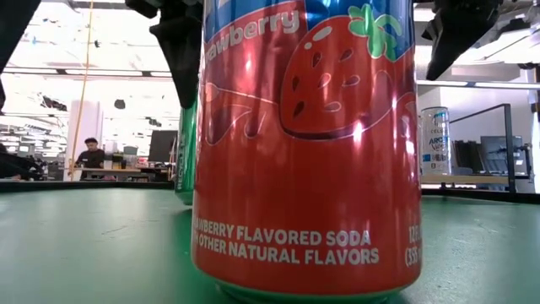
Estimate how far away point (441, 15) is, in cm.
31.7
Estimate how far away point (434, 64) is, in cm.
33.7
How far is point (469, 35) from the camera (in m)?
0.314
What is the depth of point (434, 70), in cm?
33.8
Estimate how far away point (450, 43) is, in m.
0.325
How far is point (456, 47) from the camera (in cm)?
32.3
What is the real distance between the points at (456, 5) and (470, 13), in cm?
1.7
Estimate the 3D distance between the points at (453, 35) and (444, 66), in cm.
3.5
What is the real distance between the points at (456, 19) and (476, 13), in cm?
2.3
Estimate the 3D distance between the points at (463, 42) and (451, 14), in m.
0.035
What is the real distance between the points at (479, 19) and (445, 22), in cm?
3.2
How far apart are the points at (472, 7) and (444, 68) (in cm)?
6.7
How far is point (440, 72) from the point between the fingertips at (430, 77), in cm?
1.2
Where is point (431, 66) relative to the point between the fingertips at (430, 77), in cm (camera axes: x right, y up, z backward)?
-0.4, 1.1, 0.9
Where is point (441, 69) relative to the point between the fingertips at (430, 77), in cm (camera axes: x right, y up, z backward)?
0.6, 0.6, 1.2
